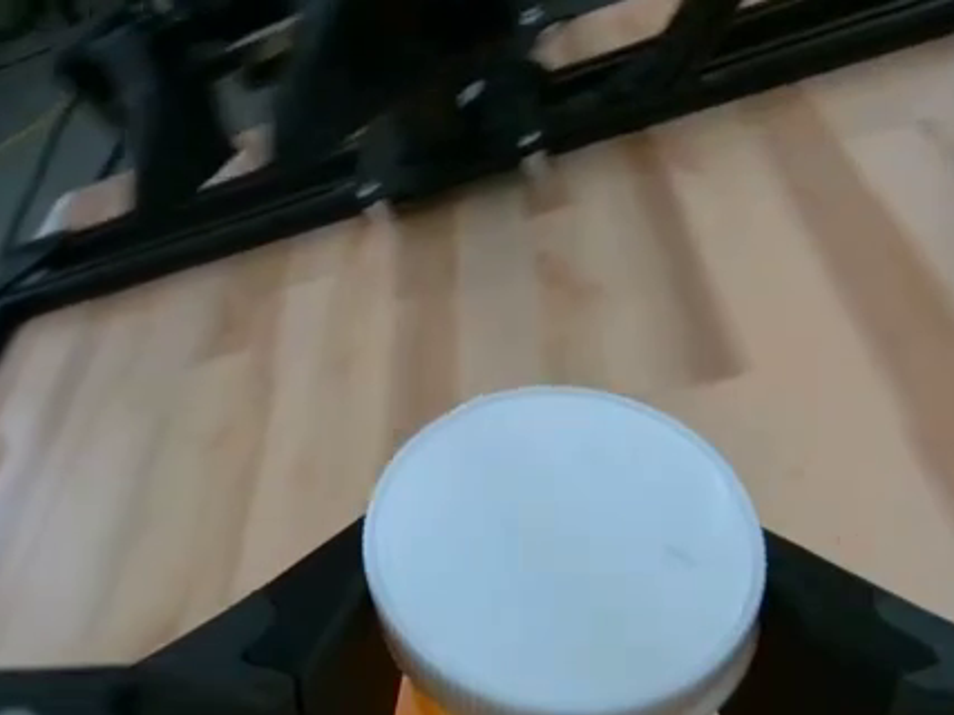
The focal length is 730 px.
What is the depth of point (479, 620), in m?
0.075
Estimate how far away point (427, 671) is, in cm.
7.2
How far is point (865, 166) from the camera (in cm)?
37.2
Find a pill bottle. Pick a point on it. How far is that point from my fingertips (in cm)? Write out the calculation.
Where the fingertips would meet: pixel (555, 538), depth ≈ 11.0 cm
Pill bottle: pixel (564, 586), depth ≈ 7.6 cm
Forward = object depth − fingertip depth = 7.6 − 11.0 = -3.4 cm
Right of the fingertips ≈ -0.2 cm
Down from the fingertips ≈ -0.1 cm
Total distance = √(forward² + right² + down²) = √((-3.4)² + (-0.2)² + (-0.1)²) = 3.4 cm
